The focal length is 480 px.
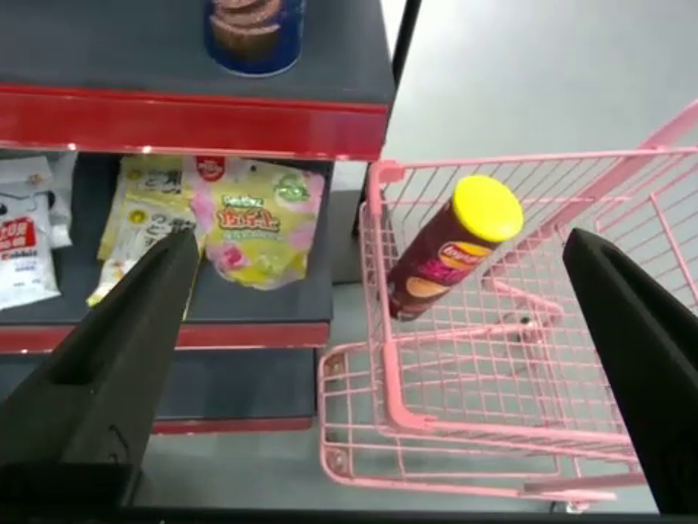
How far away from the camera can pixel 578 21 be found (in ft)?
6.898

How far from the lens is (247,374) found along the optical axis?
40.07 inches

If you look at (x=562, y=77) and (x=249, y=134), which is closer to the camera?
(x=249, y=134)

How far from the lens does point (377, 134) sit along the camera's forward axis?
324 millimetres

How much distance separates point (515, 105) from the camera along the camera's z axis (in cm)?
178.7

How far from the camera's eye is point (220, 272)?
27.00 inches

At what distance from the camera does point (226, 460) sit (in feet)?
3.397

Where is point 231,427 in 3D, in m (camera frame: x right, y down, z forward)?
(-0.247, 0.349, 0.996)

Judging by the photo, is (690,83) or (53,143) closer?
(53,143)

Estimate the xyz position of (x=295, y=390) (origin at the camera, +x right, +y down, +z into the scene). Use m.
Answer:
(-0.114, 0.278, 1.019)

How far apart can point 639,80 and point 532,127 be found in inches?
24.43

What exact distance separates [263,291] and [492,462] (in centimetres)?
74.2

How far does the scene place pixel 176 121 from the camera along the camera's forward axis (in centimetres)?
30.1

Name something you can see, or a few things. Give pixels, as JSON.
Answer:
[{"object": "cart", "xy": [562, 162]}]

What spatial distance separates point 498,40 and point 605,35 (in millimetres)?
525

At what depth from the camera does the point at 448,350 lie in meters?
1.202

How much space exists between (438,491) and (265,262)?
637mm

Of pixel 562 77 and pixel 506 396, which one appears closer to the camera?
pixel 506 396
